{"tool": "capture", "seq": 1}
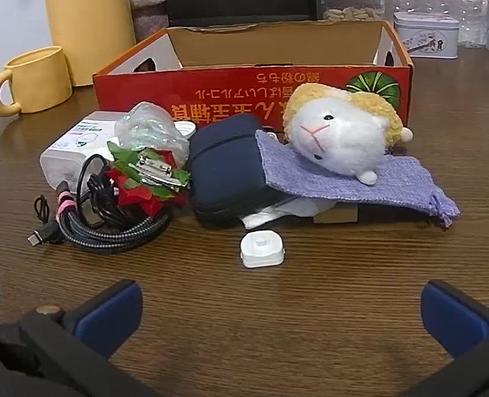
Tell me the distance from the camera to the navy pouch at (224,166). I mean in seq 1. 12.5 inches
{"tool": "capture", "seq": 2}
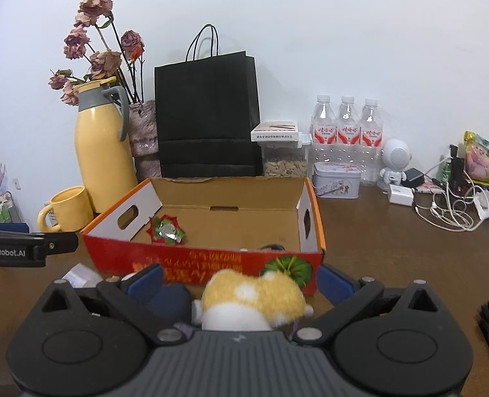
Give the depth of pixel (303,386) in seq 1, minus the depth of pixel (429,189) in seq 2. -12.1 inches
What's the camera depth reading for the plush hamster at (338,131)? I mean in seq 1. 11.0 inches
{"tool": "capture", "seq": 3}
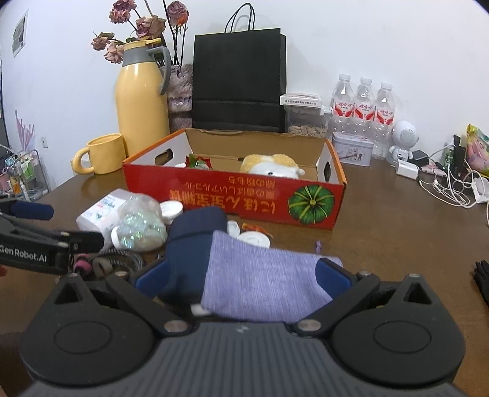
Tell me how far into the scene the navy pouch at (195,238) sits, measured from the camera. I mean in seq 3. 8.8 inches
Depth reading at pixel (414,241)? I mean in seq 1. 11.0 inches
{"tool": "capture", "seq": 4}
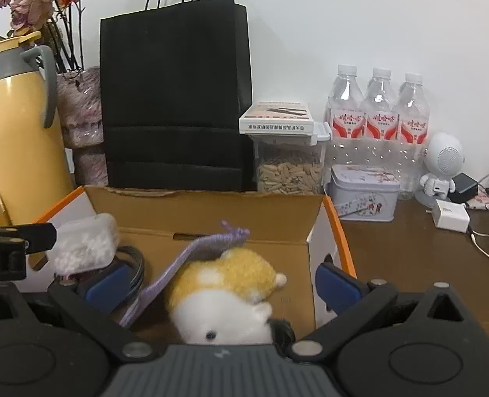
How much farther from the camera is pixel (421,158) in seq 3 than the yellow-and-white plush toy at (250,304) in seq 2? 12.7 inches
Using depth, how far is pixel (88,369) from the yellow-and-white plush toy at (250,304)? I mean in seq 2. 6.5 inches
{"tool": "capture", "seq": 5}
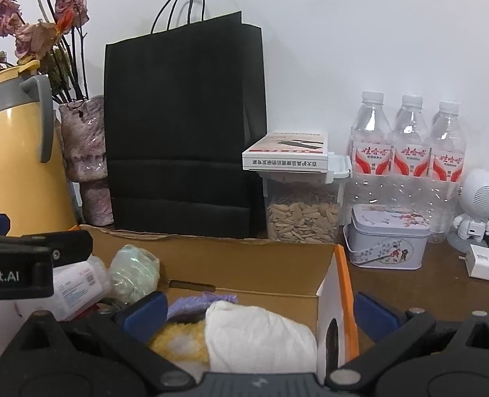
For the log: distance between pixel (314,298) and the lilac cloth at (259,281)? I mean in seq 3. 2.0 inches
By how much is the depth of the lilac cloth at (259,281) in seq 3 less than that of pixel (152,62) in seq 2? 16.3 inches
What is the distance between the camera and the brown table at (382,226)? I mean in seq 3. 11.8 inches
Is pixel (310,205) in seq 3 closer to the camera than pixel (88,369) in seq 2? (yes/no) no
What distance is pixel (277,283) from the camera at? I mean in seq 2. 8.6 inches
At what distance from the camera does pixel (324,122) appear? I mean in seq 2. 21.2 inches
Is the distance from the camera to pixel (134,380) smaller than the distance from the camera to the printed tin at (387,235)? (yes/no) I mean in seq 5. yes
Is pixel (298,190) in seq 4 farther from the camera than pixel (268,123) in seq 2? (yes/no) no
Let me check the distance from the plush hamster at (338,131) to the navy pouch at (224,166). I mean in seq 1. 3.4 inches
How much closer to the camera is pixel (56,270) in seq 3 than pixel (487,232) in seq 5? 9.9 inches
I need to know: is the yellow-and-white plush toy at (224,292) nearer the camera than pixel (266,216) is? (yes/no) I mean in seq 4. yes
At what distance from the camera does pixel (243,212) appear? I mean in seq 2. 18.4 inches
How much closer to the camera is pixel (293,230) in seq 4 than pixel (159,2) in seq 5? 3.4 inches
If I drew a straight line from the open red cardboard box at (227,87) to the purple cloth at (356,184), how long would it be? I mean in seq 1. 7.1 inches
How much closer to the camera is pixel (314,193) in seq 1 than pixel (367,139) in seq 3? 9.6 inches
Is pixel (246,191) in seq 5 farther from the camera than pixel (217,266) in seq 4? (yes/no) yes
